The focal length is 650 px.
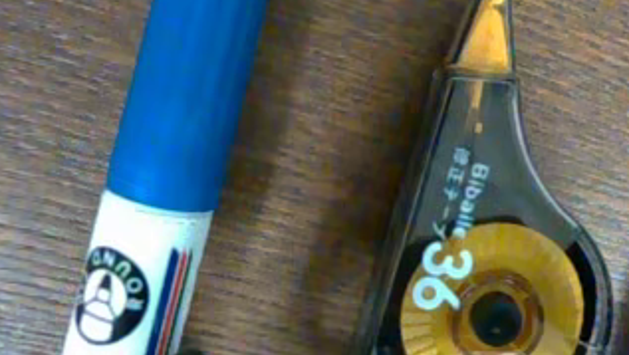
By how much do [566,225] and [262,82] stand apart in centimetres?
5.2

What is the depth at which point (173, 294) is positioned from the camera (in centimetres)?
9.5

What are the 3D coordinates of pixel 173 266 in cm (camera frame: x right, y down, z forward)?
(-1.9, 1.2, 9.4)

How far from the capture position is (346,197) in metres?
0.107

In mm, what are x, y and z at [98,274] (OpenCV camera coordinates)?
(-28, 13, 94)

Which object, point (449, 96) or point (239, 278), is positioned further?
point (239, 278)

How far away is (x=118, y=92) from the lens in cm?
10.5

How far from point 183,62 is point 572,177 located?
0.066m

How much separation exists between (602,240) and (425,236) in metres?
0.040

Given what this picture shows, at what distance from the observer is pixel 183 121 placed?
0.297ft

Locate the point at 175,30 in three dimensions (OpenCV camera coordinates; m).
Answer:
(-0.018, -0.019, 0.089)

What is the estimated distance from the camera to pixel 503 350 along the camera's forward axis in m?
0.091

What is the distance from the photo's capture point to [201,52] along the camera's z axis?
89 mm

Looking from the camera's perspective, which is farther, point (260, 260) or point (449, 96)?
point (260, 260)

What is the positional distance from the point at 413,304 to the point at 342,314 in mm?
21

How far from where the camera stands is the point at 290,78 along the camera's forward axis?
10.4cm

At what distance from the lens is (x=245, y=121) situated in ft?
0.345

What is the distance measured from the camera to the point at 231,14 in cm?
9.0

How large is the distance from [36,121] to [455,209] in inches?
2.54
